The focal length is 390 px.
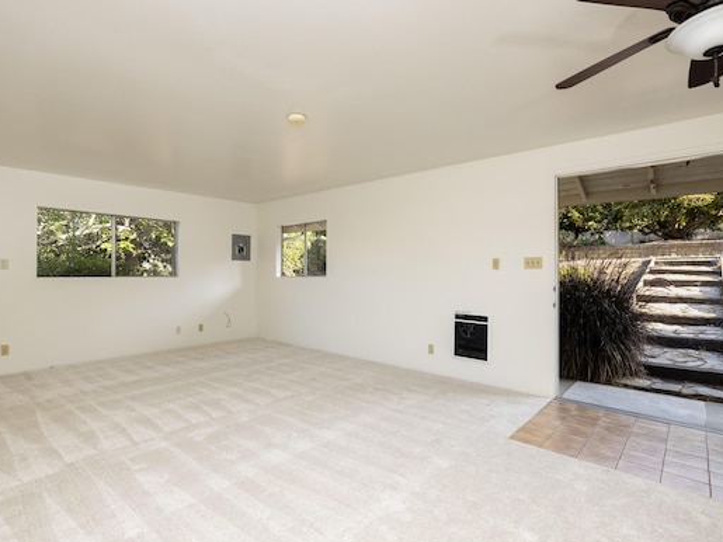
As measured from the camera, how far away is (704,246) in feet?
25.9

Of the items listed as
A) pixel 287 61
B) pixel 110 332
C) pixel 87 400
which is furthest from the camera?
pixel 110 332

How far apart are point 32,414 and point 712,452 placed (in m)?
4.96

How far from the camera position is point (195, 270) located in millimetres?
5838

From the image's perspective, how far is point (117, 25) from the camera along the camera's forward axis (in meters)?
1.79

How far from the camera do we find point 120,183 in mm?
4934

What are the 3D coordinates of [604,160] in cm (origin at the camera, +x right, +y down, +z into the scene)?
(211, -97, 365)

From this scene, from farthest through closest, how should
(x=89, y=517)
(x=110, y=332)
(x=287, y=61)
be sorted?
(x=110, y=332)
(x=287, y=61)
(x=89, y=517)

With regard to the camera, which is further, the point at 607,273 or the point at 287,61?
the point at 607,273

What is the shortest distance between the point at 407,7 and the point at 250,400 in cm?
309

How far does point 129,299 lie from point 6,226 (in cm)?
160

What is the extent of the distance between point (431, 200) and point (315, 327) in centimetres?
254

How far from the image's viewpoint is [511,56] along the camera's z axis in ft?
7.35

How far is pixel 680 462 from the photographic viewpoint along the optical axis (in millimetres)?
2610

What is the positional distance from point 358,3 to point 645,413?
3.80 metres

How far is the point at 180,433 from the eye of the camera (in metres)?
2.65

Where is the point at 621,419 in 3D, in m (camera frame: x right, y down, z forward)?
(2.09, 1.21, 3.34)

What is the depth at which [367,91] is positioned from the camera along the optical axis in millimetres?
2594

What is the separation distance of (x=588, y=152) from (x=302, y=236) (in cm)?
388

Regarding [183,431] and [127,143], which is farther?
[127,143]

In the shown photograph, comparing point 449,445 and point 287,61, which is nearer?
point 287,61

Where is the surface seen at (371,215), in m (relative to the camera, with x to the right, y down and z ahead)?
(0.10, -0.73, 5.17)

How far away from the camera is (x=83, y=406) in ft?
10.2
